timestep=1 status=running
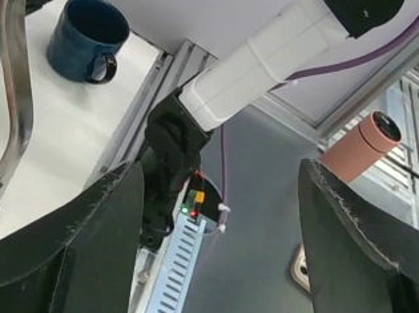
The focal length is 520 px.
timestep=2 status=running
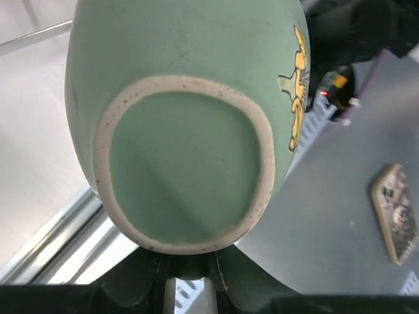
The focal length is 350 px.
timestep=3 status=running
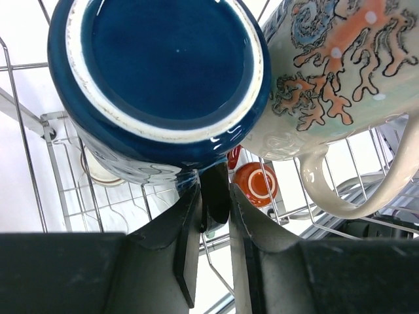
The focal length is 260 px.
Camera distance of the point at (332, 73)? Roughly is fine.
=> The point at (332, 73) sits about 10 cm away.
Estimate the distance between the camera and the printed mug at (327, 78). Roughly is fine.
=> The printed mug at (327, 78) sits about 10 cm away.
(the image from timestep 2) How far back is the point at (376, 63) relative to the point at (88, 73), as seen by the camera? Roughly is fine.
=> Around 44 cm, I think.
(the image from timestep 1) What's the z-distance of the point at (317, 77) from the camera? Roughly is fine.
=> About 88 cm from the camera.
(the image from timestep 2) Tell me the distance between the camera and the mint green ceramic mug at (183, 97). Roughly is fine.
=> About 7 cm.
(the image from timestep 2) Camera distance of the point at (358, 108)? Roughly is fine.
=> Maybe 49 cm.
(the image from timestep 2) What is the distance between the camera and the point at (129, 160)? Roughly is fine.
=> 8 cm, roughly.
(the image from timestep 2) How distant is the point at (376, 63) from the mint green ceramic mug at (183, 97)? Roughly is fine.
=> Roughly 52 cm in a straight line.
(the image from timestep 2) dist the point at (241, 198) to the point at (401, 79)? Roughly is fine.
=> Straight line: 56 cm.
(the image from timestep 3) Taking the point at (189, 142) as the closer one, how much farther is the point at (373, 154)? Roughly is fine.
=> About 58 cm.
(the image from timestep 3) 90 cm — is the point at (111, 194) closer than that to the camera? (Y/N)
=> Y
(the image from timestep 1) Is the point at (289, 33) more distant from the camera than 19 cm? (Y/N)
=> Y
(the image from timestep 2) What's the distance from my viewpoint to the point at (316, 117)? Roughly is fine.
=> Looks like 44 cm.
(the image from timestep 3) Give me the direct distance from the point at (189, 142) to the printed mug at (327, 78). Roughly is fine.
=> Just about 6 cm.
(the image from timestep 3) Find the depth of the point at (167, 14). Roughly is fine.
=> The depth is 9 cm.
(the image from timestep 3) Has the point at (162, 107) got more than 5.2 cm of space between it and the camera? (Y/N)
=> Y
